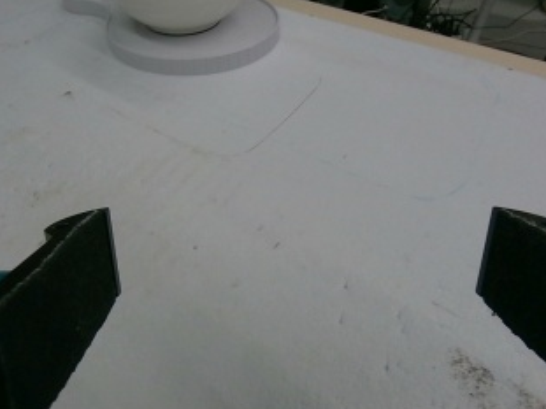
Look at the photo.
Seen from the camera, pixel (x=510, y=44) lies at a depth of 174.9 centimetres.
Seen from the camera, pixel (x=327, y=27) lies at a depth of 39.2 centimetres.
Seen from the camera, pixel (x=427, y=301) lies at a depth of 19.3 centimetres.
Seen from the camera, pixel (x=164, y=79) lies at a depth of 31.9 centimetres.
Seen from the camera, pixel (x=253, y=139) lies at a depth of 27.0 centimetres.
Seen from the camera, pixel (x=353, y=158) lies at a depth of 25.9 centimetres.
